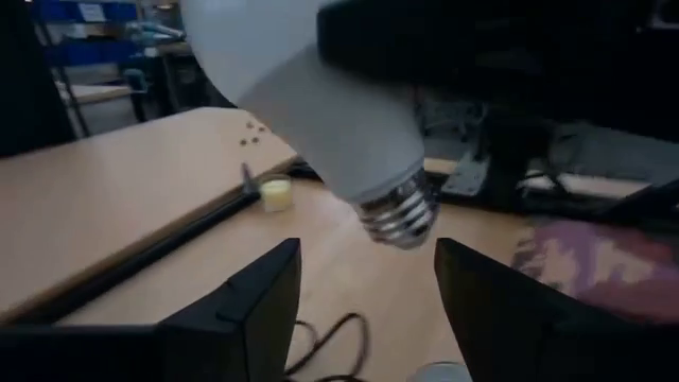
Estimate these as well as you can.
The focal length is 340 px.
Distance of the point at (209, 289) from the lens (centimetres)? 39.1
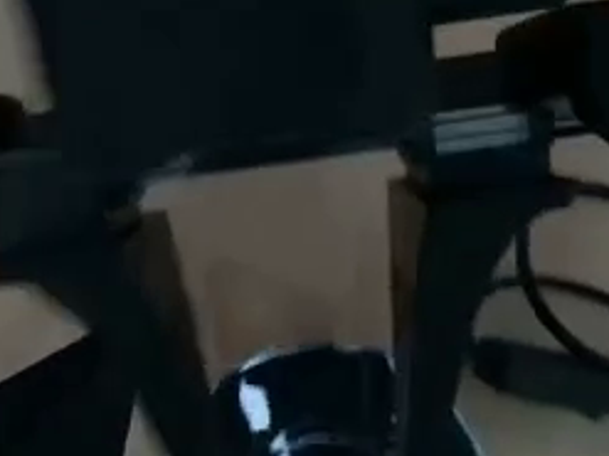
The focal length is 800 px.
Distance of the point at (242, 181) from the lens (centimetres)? 25.9
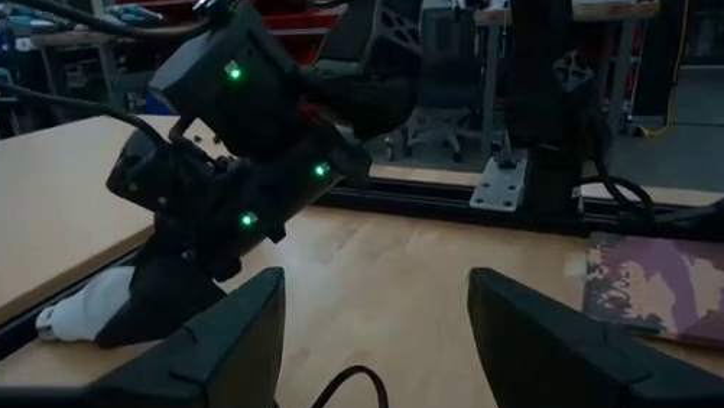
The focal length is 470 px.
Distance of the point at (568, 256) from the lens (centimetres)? 45.9
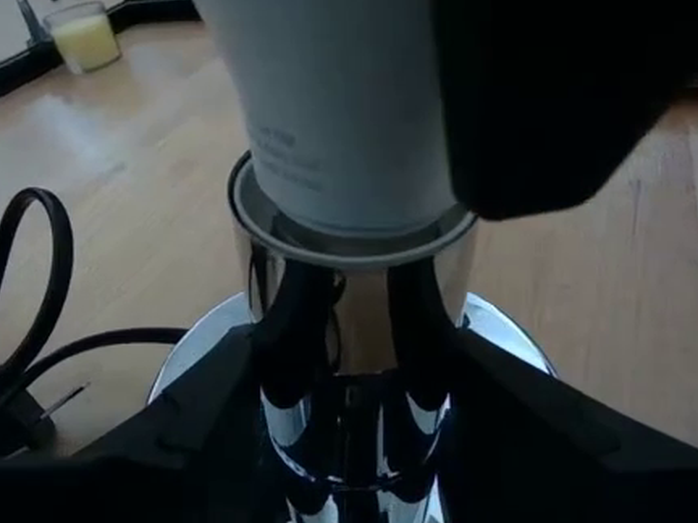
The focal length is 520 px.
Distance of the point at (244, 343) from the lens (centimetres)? 9.4
